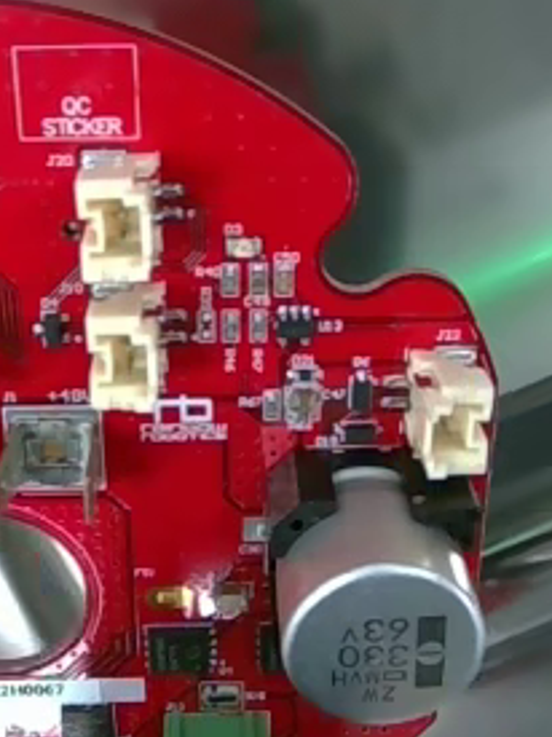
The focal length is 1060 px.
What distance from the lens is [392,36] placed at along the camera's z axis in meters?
0.15

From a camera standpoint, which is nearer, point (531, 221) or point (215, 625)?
point (215, 625)

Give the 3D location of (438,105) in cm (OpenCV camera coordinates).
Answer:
(2.4, -3.8, 15.3)

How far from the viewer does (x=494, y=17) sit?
149 millimetres

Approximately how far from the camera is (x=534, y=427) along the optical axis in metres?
0.17

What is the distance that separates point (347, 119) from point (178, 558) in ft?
0.24

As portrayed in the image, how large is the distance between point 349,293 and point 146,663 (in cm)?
4.7

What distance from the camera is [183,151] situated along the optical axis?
0.09m

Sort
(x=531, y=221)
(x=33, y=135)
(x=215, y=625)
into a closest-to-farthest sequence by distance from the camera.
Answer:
(x=33, y=135), (x=215, y=625), (x=531, y=221)

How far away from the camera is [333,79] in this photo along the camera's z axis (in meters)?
0.15

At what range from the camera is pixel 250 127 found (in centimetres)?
9.4

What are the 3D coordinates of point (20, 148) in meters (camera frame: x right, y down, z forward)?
(-0.023, -0.020, 0.093)

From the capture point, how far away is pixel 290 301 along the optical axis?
10.1 cm

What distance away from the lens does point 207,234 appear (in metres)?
0.10

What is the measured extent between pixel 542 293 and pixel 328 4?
56mm

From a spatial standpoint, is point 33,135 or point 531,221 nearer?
point 33,135

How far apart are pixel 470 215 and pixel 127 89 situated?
0.08 m
